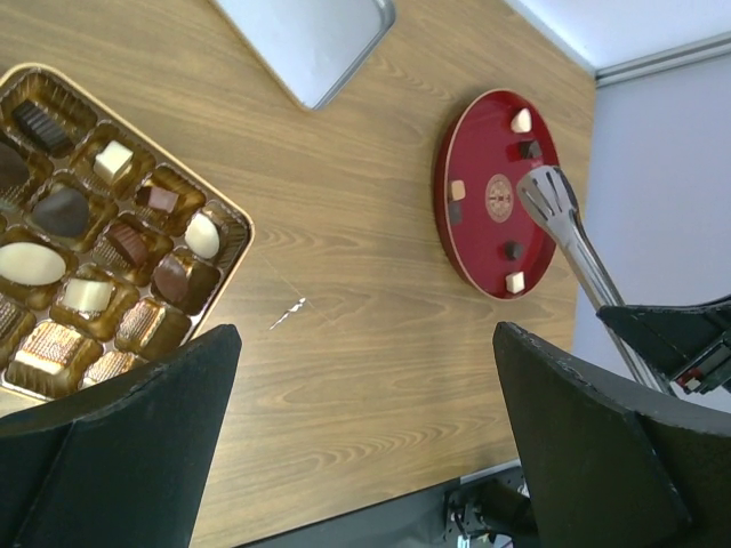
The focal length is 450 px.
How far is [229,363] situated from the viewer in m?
0.14

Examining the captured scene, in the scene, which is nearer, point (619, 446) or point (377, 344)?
point (619, 446)

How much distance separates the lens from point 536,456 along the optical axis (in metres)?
0.11

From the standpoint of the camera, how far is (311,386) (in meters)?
0.47

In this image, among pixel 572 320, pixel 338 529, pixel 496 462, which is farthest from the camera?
pixel 572 320

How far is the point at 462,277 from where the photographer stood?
61.8 cm

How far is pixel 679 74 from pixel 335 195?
0.74 metres

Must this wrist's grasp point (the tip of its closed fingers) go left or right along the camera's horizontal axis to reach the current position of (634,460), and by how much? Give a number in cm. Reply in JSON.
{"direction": "right", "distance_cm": 4.4}

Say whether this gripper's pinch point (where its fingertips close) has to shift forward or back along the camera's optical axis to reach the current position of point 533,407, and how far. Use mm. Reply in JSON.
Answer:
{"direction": "back", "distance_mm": 36}

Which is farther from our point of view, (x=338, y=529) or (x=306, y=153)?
(x=338, y=529)

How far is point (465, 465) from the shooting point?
65.5 centimetres

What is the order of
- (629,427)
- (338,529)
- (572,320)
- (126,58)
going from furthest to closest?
(572,320) → (338,529) → (126,58) → (629,427)

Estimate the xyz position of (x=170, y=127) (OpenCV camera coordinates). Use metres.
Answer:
(-0.165, -0.125, 0.369)

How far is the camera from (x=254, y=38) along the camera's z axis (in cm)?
41.0

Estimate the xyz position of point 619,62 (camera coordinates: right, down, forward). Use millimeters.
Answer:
(484, -417, 855)

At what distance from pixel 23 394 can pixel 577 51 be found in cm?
94.3

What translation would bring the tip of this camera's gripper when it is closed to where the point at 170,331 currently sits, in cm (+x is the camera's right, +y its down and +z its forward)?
(-15.2, 2.4, 19.4)

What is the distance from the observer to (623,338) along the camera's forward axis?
0.40m

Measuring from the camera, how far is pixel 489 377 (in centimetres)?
68.1

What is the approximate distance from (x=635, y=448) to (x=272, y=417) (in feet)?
1.36

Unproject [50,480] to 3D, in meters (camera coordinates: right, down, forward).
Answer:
(-0.044, 0.028, 0.061)

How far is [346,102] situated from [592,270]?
1.004 ft

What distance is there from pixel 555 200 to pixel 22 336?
0.46 m

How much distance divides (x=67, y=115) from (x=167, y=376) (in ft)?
0.95

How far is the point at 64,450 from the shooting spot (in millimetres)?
64

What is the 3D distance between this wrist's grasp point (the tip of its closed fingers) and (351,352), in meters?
0.36

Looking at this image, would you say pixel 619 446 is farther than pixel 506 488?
No
